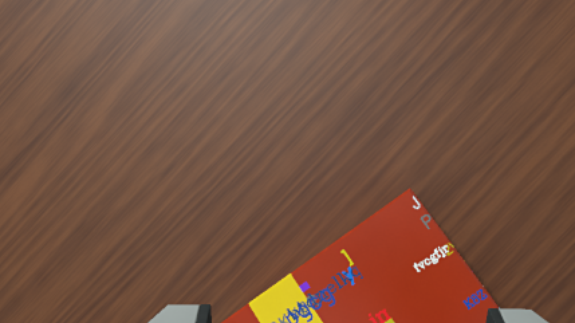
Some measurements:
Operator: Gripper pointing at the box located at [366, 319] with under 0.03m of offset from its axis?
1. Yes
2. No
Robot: 2.
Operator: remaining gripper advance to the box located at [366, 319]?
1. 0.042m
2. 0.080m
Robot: 2.
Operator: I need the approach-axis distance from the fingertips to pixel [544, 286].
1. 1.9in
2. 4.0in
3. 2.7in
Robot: 2.
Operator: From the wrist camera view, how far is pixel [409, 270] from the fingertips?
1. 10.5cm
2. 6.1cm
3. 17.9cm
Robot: 1.
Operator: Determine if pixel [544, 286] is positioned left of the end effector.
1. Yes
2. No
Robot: 2.
